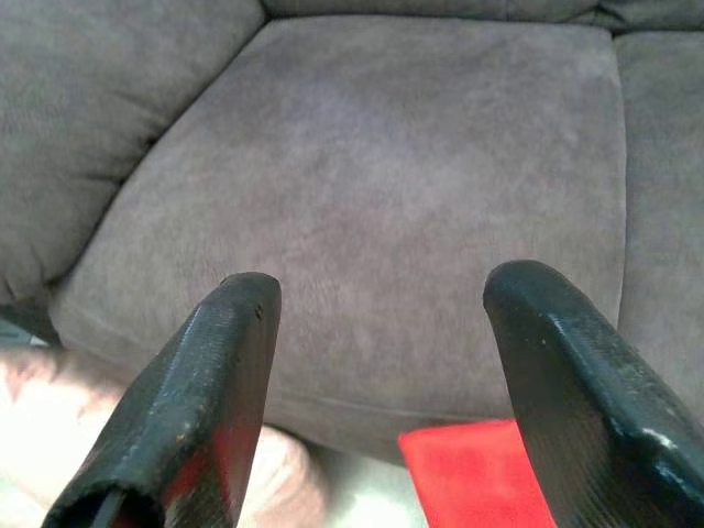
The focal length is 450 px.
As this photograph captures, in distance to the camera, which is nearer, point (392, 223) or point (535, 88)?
point (392, 223)

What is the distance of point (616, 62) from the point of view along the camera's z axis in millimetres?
500

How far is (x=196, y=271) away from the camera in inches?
15.13

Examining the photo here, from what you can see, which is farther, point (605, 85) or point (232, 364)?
point (605, 85)

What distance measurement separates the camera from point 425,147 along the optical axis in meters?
0.407

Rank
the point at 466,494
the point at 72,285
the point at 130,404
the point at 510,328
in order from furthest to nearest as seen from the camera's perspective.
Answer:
the point at 72,285 > the point at 466,494 > the point at 510,328 > the point at 130,404

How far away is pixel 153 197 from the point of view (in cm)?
42.8

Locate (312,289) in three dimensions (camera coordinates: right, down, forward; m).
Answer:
(-0.035, 0.021, 0.357)

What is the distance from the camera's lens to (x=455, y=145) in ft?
1.329

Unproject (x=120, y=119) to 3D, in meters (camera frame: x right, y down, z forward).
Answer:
(-0.238, -0.146, 0.448)

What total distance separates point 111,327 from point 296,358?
17.9cm

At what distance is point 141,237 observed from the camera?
1.343ft

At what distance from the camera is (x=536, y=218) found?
362 mm

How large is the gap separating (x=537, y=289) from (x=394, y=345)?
0.262 metres

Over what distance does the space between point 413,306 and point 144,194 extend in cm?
28.4

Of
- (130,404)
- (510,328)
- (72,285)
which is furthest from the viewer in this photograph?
(72,285)

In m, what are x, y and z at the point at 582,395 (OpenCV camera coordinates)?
(0.032, 0.018, 0.063)

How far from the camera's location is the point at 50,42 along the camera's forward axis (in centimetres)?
42.3

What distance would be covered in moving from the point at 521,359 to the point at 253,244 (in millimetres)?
320

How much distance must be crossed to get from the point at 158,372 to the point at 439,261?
0.991ft

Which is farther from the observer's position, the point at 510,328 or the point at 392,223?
the point at 392,223

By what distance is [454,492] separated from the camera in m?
0.273

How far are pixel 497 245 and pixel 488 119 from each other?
14.4 centimetres
